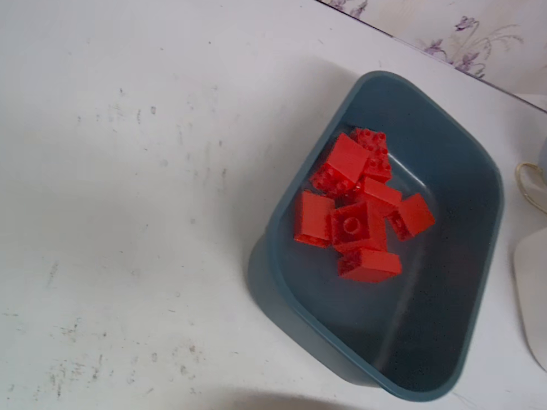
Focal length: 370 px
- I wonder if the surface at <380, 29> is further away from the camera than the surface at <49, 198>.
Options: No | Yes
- Yes
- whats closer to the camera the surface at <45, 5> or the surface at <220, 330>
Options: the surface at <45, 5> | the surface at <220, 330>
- the surface at <220, 330>
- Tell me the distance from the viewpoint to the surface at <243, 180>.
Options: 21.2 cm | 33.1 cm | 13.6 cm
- 33.1 cm
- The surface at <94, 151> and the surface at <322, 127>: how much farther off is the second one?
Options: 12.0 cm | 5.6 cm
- 12.0 cm
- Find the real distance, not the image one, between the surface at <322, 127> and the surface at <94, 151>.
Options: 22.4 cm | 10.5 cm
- 22.4 cm
